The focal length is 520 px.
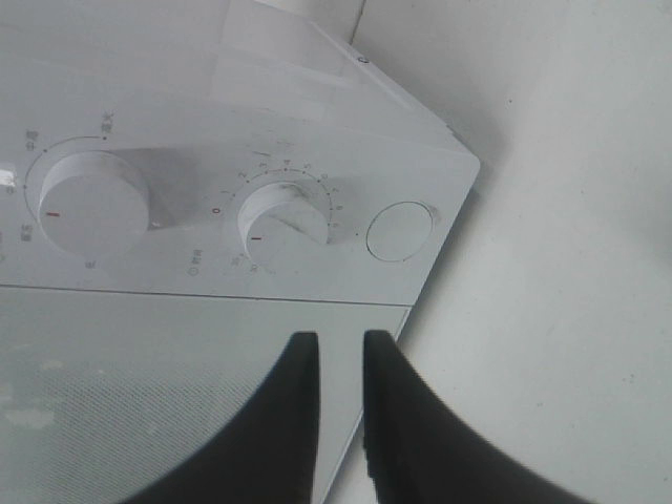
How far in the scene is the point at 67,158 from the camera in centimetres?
18.0

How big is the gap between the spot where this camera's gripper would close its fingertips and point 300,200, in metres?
0.106

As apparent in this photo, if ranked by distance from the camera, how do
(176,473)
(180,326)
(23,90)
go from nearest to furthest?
(176,473) < (23,90) < (180,326)

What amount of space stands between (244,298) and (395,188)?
0.285 ft

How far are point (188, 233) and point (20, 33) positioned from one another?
9.1 centimetres

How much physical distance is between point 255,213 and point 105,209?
5.5cm

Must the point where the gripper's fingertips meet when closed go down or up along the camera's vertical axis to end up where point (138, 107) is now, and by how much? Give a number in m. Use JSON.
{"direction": "up", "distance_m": 0.076}

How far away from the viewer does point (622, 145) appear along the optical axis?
0.616 ft

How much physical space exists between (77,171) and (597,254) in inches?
7.17

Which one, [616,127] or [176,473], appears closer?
[176,473]

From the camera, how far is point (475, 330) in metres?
0.238

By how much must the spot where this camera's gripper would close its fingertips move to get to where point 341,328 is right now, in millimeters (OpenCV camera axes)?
(2, 18, 153)

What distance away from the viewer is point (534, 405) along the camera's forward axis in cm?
20.1

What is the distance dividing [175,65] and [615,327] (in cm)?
18.8

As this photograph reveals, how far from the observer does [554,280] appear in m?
0.202

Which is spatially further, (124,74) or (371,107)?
(371,107)

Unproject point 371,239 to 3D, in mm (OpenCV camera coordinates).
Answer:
(16, 3, 247)

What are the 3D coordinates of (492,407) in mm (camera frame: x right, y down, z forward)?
(64, 72, 219)

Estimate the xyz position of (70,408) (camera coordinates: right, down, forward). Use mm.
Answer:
(-128, 84, 255)

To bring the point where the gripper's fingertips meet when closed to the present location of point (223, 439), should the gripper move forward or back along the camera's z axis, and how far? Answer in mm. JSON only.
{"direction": "back", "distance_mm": 47}

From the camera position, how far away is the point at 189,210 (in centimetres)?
21.3

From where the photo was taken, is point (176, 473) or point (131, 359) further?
point (131, 359)

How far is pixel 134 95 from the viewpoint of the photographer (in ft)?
0.603

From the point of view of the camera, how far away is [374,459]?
103 mm

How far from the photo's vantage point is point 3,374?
232 millimetres

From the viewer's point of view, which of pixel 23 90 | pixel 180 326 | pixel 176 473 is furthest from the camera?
pixel 180 326
